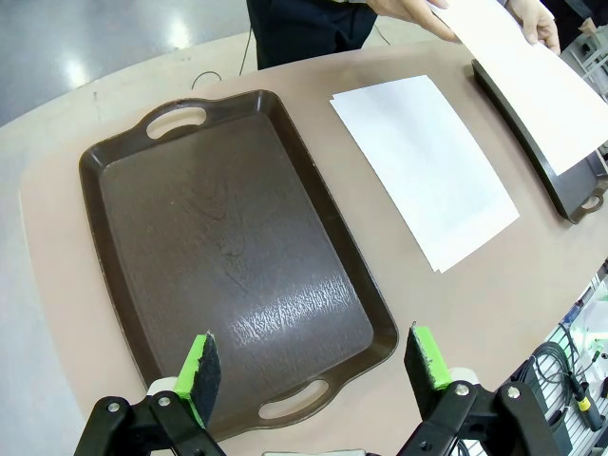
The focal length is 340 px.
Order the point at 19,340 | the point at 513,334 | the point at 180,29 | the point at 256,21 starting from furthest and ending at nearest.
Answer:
the point at 180,29 → the point at 19,340 → the point at 256,21 → the point at 513,334

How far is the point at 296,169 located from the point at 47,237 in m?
0.35

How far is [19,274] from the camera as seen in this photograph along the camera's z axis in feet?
3.55

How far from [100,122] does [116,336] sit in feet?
4.50

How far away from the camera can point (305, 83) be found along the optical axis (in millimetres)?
503

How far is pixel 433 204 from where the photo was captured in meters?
0.48

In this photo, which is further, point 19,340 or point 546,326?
point 19,340

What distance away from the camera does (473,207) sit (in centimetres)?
49.5

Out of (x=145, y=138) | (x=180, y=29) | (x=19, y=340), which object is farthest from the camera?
(x=180, y=29)

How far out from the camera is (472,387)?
3.60 inches

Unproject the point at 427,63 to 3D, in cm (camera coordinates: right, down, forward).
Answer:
(24.1, -32.7, 58.1)

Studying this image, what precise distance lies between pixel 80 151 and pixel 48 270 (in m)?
0.17

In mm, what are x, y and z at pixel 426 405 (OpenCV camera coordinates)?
(43, 60, 104)

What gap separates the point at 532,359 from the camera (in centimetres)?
57.3

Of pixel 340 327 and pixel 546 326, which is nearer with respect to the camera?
pixel 340 327

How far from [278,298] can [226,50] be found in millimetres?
1598

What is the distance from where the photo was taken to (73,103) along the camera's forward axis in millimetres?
1336

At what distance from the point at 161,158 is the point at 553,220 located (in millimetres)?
674

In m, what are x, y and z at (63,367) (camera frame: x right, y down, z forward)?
(-0.292, 0.164, 0.322)

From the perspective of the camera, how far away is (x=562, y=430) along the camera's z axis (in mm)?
541

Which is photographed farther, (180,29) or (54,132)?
(180,29)

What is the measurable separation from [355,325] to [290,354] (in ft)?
0.28

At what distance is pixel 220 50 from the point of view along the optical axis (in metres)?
1.57
